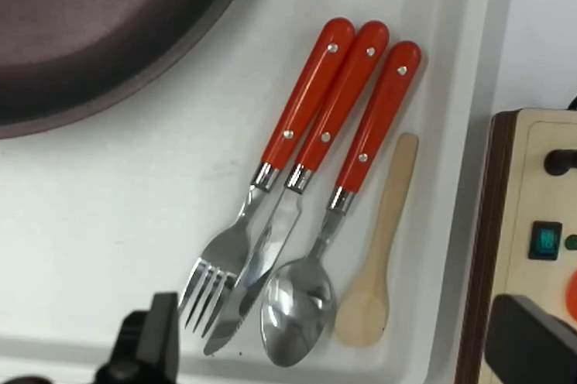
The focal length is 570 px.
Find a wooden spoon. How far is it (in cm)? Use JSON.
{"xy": [382, 240], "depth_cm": 32.3}
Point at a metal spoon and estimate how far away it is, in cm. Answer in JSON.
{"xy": [341, 199], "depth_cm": 31.9}
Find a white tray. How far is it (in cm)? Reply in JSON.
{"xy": [36, 224], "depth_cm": 33.5}
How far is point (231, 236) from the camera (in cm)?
32.9
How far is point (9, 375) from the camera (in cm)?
32.9
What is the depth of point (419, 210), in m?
0.313
